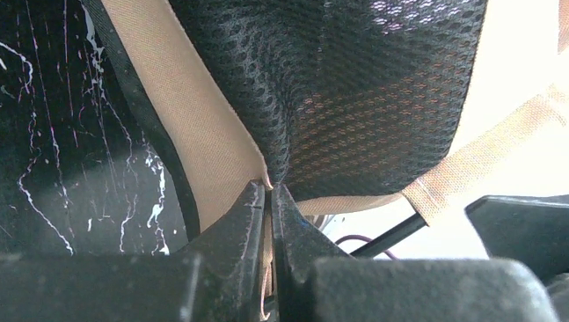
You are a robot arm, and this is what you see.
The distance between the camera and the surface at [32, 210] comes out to 21.9 cm.
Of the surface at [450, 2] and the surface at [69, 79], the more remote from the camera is the surface at [69, 79].
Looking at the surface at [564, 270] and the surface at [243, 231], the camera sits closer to the surface at [243, 231].
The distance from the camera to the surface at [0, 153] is 20.3 cm.
